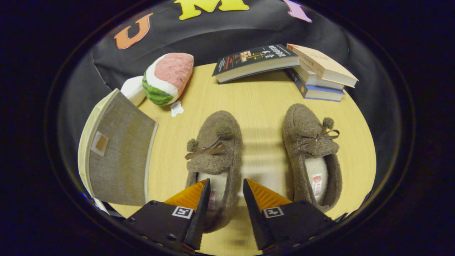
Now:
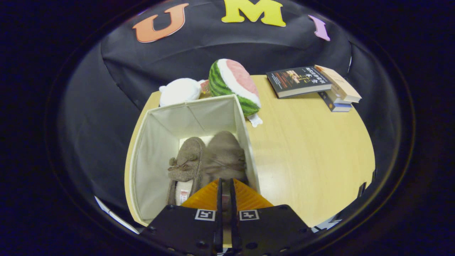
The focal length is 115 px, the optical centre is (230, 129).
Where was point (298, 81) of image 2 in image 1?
[244, 60]
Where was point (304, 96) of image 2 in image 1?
[260, 79]
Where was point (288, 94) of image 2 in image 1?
[230, 77]
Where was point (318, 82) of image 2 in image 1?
[274, 56]
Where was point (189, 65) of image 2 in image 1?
hidden
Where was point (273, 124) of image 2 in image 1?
[192, 114]
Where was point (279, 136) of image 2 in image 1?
[191, 127]
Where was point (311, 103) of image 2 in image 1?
[269, 87]
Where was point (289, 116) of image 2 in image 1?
[219, 103]
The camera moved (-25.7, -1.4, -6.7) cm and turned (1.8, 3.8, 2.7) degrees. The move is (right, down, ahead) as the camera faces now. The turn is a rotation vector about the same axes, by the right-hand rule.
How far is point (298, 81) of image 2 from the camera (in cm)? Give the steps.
In image 1: (244, 60)
Lens distortion: too large to triangulate
Estimated depth ≈ 36.8 cm
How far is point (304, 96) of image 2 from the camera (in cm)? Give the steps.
In image 1: (260, 79)
Lens distortion: too large to triangulate
Estimated depth ≈ 41.4 cm
